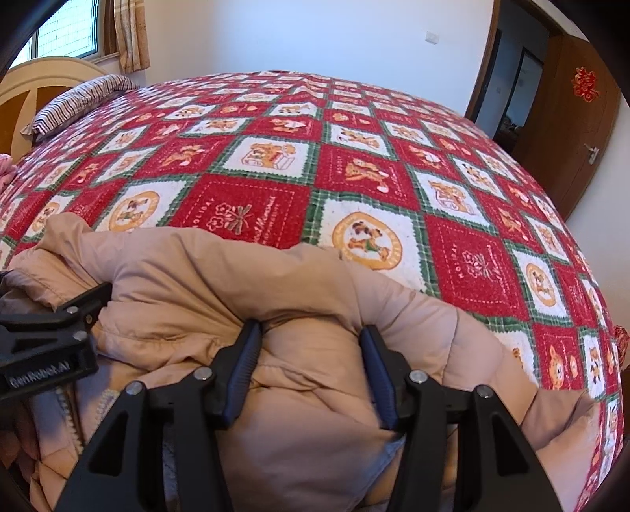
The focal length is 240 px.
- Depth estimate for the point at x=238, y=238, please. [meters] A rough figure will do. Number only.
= 0.15
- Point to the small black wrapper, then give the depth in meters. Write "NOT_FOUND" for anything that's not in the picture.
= NOT_FOUND
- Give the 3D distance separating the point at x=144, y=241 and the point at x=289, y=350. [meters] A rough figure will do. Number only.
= 0.10
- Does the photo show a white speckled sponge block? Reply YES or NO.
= NO
